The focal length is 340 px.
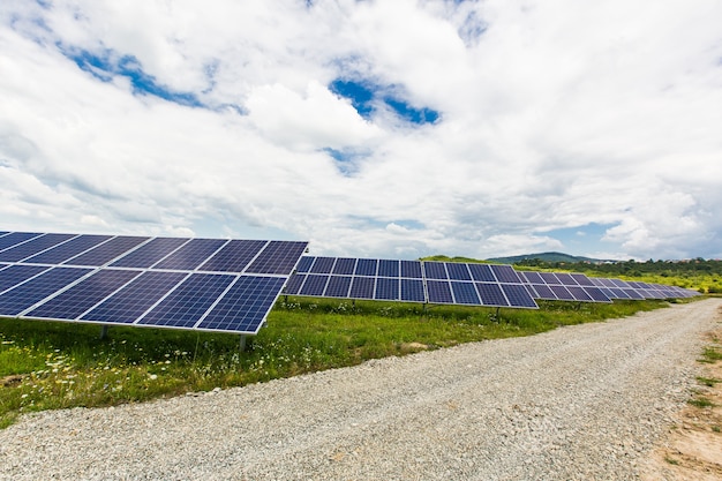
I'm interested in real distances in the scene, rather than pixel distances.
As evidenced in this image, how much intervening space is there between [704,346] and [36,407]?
90.1 ft

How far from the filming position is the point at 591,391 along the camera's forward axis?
34.7ft

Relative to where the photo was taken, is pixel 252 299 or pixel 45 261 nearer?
pixel 252 299

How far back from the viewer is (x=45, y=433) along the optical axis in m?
7.12

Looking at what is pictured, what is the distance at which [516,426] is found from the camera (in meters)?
8.13

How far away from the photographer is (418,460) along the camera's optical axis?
663 cm

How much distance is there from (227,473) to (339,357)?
7.02m

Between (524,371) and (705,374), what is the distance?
279 inches

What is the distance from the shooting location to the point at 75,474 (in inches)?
234

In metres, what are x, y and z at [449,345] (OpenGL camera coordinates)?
(4.02, -4.78, -15.66)

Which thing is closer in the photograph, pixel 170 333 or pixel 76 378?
pixel 76 378

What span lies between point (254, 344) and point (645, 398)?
510 inches

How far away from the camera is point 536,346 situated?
53.4ft

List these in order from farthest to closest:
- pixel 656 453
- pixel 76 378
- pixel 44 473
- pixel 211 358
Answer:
pixel 211 358, pixel 76 378, pixel 656 453, pixel 44 473

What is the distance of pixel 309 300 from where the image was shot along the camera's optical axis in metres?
27.4

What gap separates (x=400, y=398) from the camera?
955cm

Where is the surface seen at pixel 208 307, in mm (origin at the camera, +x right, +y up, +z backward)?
(-5643, -2470, -12688)

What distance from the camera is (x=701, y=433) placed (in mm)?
8023

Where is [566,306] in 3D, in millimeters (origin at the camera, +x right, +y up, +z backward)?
(19286, -6158, -32188)

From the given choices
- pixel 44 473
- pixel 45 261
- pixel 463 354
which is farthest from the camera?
pixel 45 261

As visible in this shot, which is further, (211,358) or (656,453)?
(211,358)

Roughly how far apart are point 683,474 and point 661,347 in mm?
14485

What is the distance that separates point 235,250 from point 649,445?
1737cm
